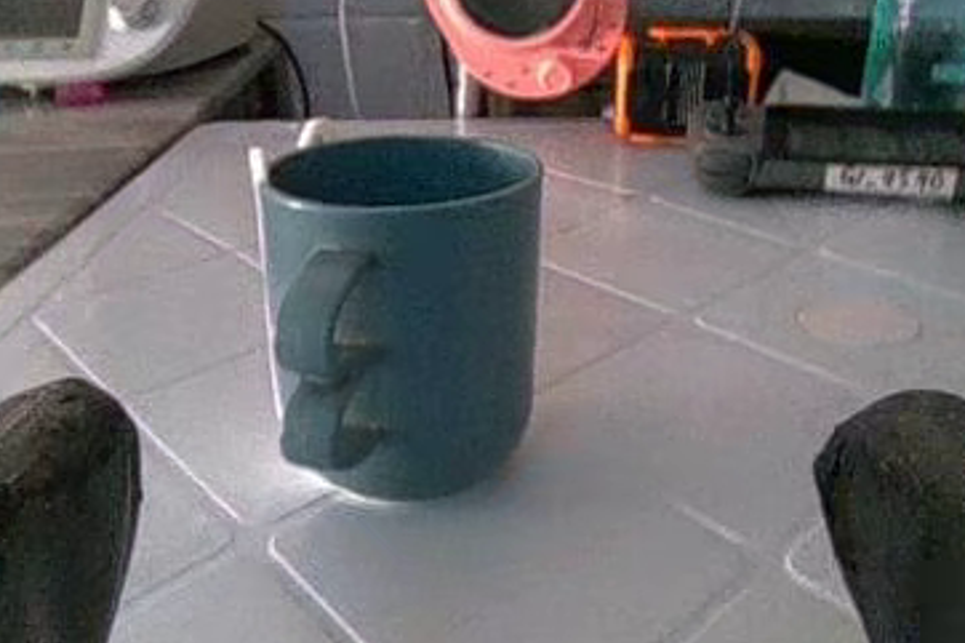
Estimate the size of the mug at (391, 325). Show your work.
Actual size ≈ 10.9 cm
Edge pixels: (386, 500), (398, 135)
Apparent size = √((398 - 386)² + (500 - 135)²) = 365 px
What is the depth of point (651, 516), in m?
0.296
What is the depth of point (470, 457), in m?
0.295
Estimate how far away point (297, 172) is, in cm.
29.8
